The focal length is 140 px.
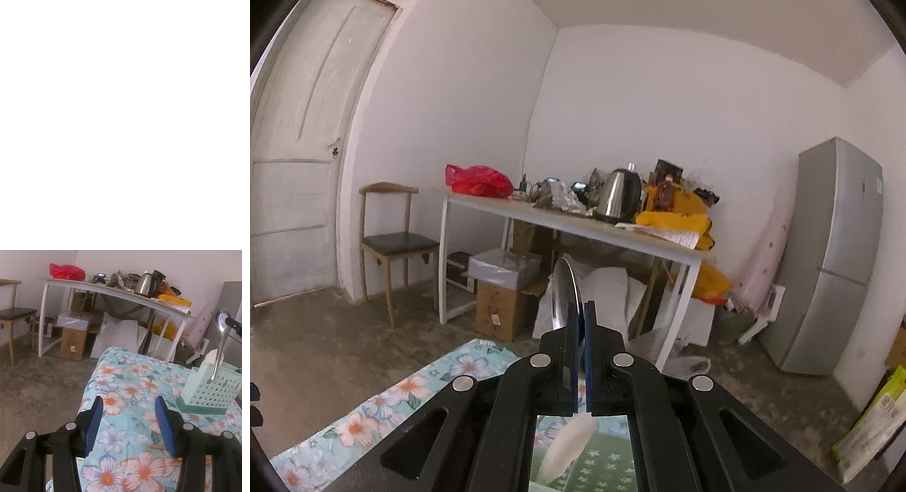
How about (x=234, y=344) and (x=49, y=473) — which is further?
(x=234, y=344)

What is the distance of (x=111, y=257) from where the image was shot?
1.602 metres

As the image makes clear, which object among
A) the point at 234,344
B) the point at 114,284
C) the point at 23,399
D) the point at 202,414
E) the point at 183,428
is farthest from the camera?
the point at 234,344

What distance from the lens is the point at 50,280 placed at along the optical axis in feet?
2.597

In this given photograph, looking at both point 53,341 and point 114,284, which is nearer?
point 114,284

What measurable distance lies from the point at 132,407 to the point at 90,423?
0.193 meters

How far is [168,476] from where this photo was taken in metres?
0.150

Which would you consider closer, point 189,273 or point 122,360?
point 122,360

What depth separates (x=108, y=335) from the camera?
4.338 ft

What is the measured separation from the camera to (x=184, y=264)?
1.500 meters

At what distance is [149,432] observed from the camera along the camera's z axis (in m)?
0.222

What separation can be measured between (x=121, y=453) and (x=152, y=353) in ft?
4.496

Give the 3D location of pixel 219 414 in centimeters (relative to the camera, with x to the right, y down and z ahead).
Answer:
(28.3, 12.9, 31.4)

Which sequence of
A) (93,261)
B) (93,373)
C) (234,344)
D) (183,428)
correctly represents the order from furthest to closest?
(93,261), (234,344), (93,373), (183,428)

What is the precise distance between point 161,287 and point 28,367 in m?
1.416

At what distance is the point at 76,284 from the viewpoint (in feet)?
2.624

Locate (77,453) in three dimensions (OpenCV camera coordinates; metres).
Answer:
(-0.025, 0.046, 0.065)

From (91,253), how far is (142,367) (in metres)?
2.238

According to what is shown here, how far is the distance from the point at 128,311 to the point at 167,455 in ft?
5.840

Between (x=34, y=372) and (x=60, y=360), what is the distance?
307 millimetres

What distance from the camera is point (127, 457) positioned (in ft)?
0.573

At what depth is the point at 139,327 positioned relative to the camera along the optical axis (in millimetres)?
1467

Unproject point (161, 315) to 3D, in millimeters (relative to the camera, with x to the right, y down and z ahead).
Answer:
(624, -861, 1988)
